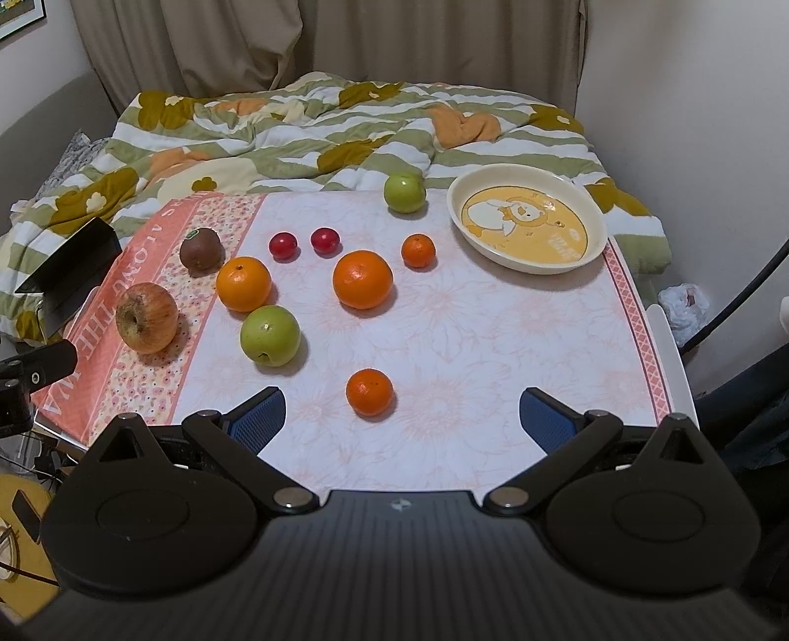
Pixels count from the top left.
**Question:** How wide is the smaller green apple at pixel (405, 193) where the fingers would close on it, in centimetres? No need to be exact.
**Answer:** It's about 5 centimetres across.

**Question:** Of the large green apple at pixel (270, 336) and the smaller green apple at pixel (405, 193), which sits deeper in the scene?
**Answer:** Farther: the smaller green apple

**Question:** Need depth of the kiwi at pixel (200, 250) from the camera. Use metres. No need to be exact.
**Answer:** It's roughly 0.38 metres from the lens.

